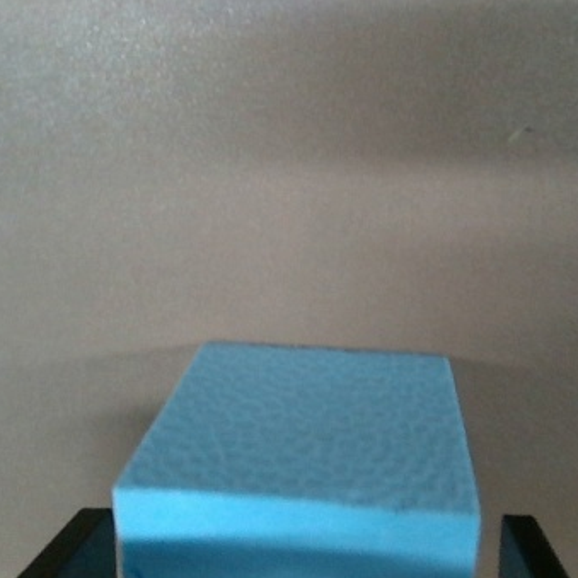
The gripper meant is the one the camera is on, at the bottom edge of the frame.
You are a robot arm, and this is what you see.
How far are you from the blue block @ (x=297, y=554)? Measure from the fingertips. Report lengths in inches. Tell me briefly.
2.5 inches away.
